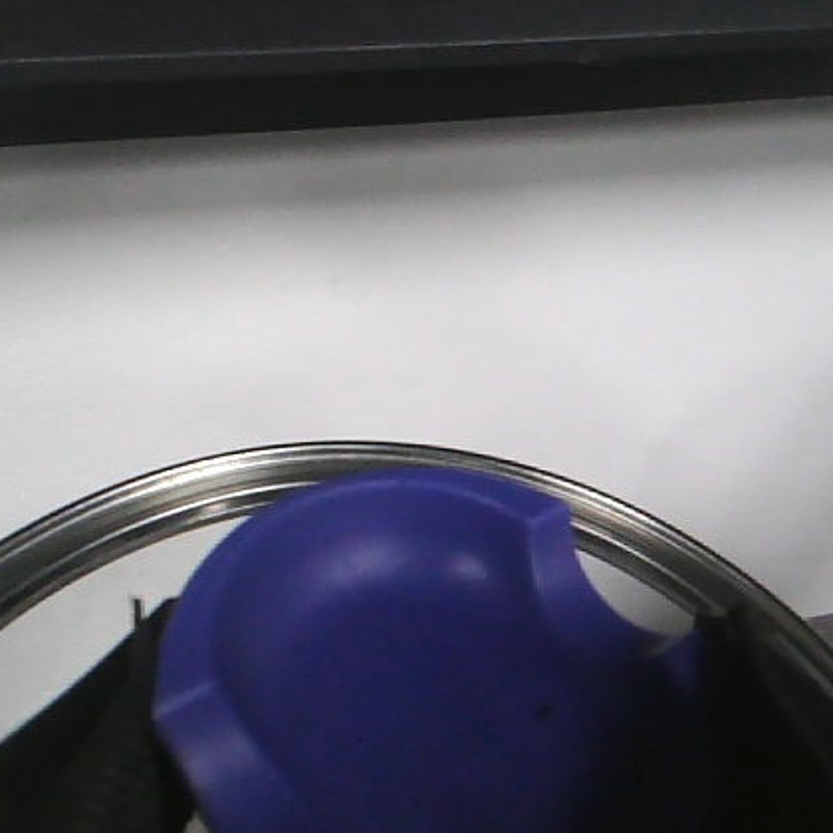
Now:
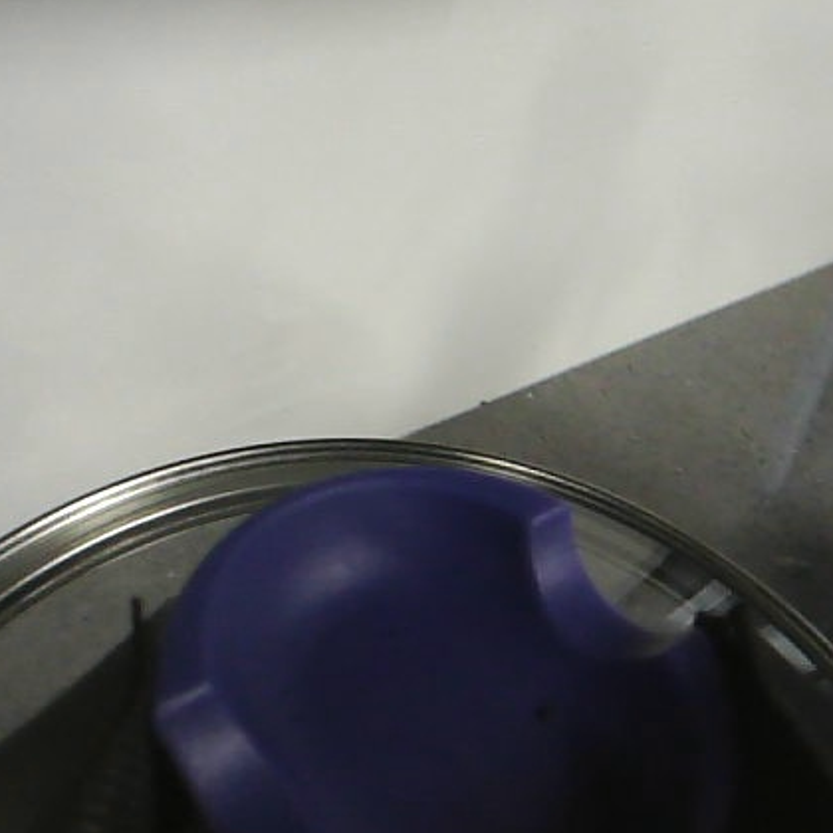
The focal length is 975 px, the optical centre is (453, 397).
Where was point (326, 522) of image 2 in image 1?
moved
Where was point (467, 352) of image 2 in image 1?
out of view
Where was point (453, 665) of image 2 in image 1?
moved
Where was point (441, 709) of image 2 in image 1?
moved
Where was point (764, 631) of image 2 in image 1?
on the gripper
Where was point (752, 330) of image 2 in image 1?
out of view
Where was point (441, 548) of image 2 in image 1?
moved
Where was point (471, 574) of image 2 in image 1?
moved
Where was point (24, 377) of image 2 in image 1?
[677, 482]
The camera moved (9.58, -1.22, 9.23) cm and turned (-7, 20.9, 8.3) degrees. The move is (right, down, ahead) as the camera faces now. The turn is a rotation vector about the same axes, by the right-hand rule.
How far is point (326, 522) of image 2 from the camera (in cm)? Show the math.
Same point in image 1: it moved, so can't triangulate
Estimated depth ~ 11.5 cm
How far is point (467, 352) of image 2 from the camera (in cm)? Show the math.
Same point in image 1: out of view, so can't triangulate
Estimated depth ~ 53.0 cm
